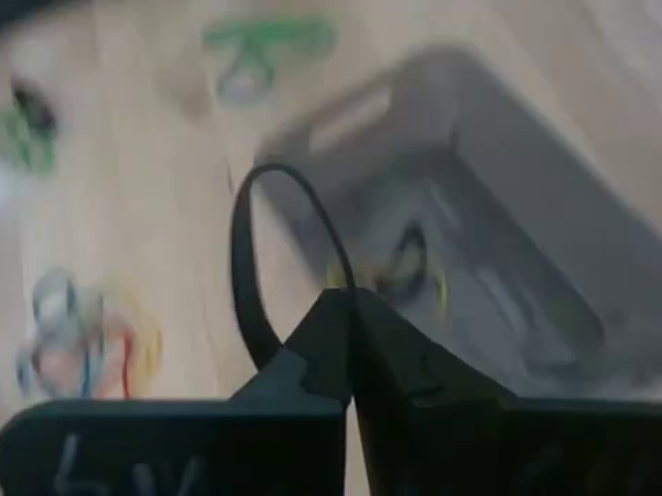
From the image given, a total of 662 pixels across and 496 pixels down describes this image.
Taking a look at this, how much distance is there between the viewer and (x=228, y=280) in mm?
311

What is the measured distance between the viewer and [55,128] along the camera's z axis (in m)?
0.386

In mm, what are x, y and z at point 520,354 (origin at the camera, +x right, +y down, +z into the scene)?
(108, 61, 265)

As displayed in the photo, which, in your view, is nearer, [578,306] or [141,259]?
[578,306]

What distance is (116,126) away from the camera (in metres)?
0.376

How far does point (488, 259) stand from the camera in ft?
0.941

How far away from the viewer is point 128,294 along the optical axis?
12.53 inches

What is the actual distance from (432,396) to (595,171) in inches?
11.43

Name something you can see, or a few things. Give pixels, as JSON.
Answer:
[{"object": "black rubber band", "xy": [250, 262]}]

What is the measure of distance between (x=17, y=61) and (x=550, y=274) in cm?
51.7

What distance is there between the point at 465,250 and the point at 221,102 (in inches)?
8.94

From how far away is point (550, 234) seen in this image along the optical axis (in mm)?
287

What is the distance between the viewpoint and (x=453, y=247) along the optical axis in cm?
29.2

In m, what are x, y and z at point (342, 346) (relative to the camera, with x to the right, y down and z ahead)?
(0.002, 0.016, 0.075)

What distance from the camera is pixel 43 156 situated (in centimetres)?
37.8

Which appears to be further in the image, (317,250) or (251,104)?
(251,104)

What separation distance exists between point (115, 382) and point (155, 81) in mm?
257

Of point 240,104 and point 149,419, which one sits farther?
point 240,104
